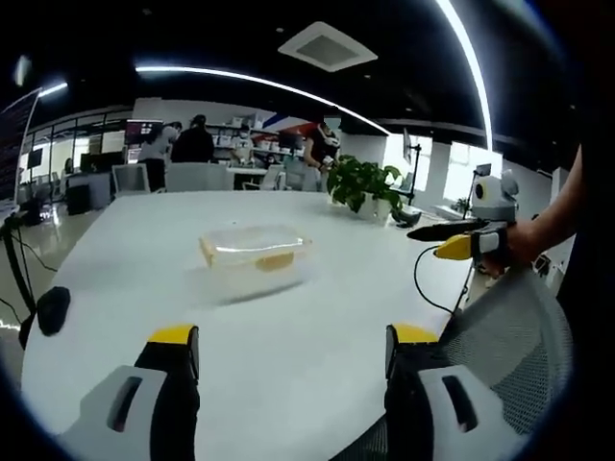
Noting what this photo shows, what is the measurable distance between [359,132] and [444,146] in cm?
263.6

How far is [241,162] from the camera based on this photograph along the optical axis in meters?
4.002

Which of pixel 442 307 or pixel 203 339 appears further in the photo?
pixel 442 307

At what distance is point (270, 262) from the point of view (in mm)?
291

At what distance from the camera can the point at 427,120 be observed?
388.8 cm

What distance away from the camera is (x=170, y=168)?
116.2 centimetres

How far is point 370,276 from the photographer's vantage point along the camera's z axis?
0.414m

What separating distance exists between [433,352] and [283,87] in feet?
15.036

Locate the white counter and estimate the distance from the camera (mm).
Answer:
[318, 384], 168 mm

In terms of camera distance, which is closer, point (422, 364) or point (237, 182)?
point (422, 364)

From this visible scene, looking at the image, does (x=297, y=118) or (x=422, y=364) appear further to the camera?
(x=297, y=118)

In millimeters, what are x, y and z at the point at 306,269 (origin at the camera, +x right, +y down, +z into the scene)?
(10, 75, 407)

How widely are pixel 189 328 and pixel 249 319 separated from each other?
0.173m

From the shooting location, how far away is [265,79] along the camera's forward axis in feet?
10.298

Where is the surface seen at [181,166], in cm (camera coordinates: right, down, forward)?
(-84.8, -46.5, 120.7)

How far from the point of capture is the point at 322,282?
36.9 centimetres

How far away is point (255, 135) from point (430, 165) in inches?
193.84

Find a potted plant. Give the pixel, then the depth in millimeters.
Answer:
(365, 184), 821 millimeters

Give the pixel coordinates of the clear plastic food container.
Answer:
[256,252]

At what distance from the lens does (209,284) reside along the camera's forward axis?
30.5 centimetres
